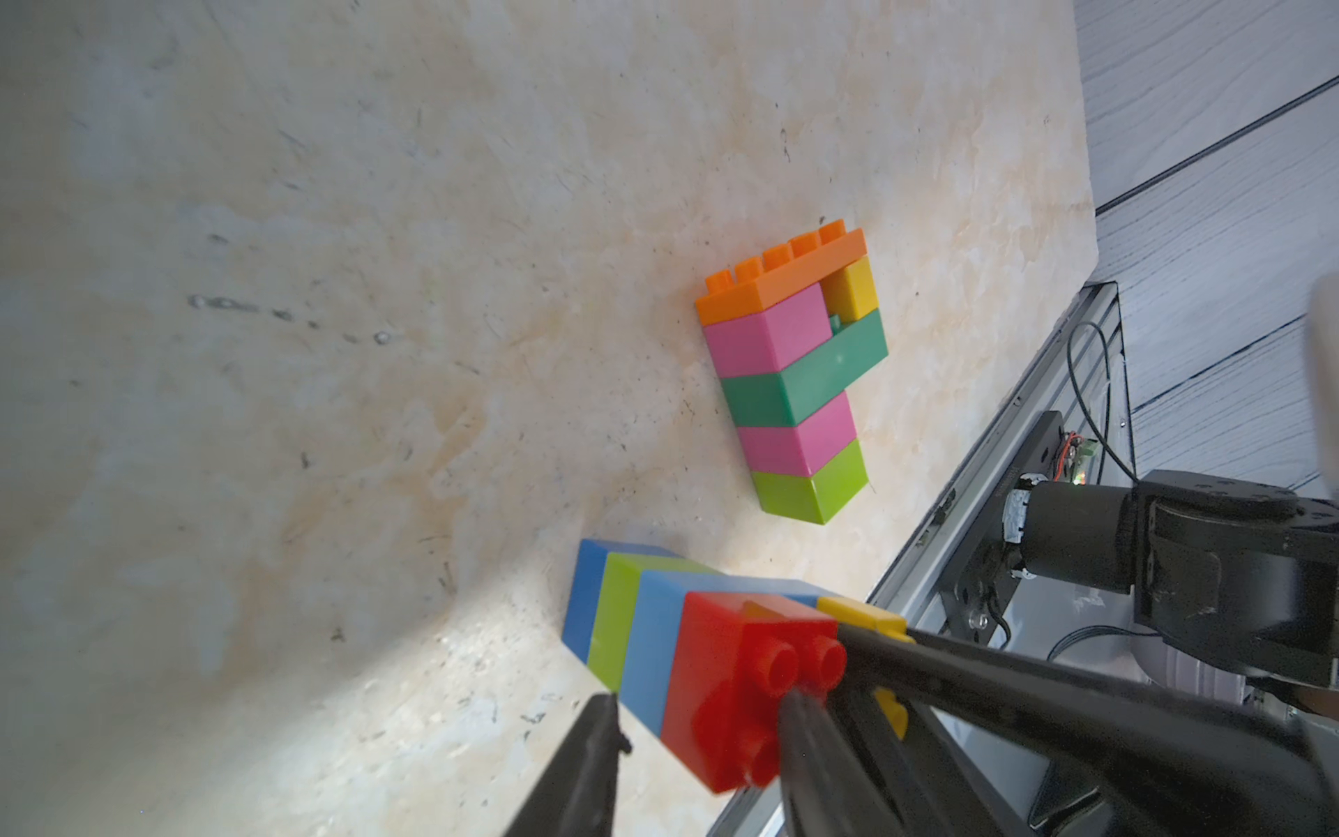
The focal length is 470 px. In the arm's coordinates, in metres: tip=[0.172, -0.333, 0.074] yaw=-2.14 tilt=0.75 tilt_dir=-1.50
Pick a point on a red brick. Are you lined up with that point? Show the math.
Red brick: pixel (725, 674)
Where the gripper would land if lowered vertically: (686, 708)
Gap right in the picture ≈ 0.001 m
Gap up in the picture ≈ 0.011 m
Picture right, in the arm's axes = (cos(yaw), sin(yaw)) = (cos(-2.14), sin(-2.14)) = (-0.539, -0.842)
Picture up, in the arm's axes = (-sin(yaw), cos(yaw)) = (0.842, -0.539)
Move = gap right · picture right + gap up · picture up = 0.001 · (-0.539, -0.842) + 0.011 · (0.842, -0.539) = (0.009, -0.007) m
Target = tip + move = (0.172, -0.333) + (0.009, -0.007) = (0.181, -0.340) m
Distance to move = √(0.009² + (-0.007)²) = 0.011 m
Lined up (within 0.02 m)? 0.011 < 0.02, so yes
